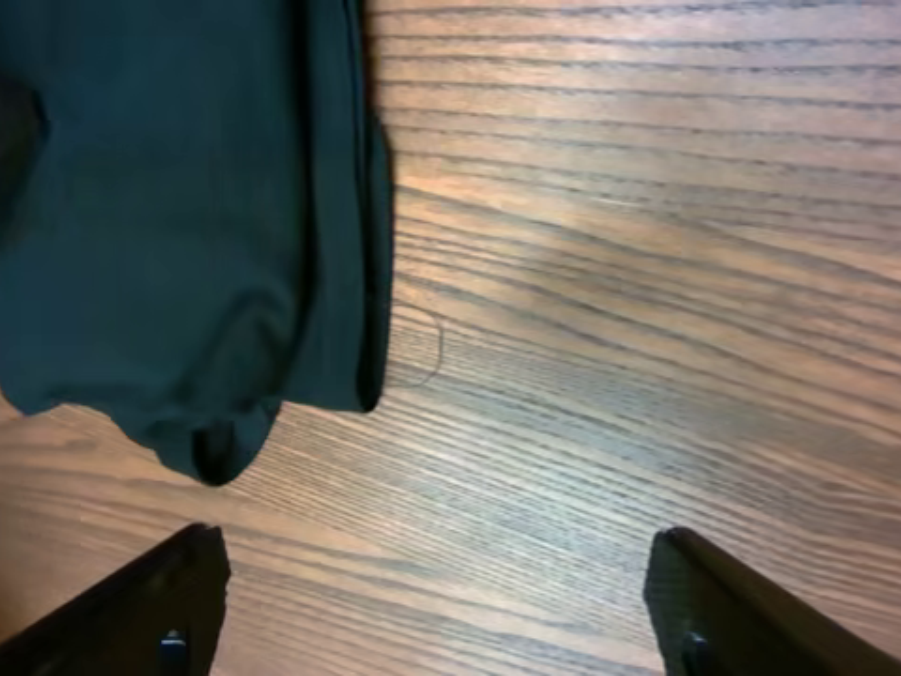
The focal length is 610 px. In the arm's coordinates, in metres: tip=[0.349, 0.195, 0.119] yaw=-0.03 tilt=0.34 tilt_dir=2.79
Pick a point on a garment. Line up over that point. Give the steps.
Garment: pixel (175, 261)
Where the gripper would land: (556, 326)
Offset right in the image ≈ -0.151 m
Offset up in the image ≈ 0.013 m
Image right, in the arm's axes = (cos(yaw), sin(yaw)) = (cos(-0.03), sin(-0.03)) = (1.000, -0.030)
Image up, in the arm's axes = (-sin(yaw), cos(yaw)) = (0.030, 1.000)
Move = offset right · image right + offset up · image up = -0.151 · (1.000, -0.030) + 0.013 · (0.030, 1.000) = (-0.151, 0.018) m
Target = tip + move = (0.349, 0.195) + (-0.151, 0.018) = (0.198, 0.213) m
Distance to move = √((-0.151)² + 0.018²) = 0.152 m
Lined up before moving (within 0.02 m)? 0.152 ≥ 0.02, so no
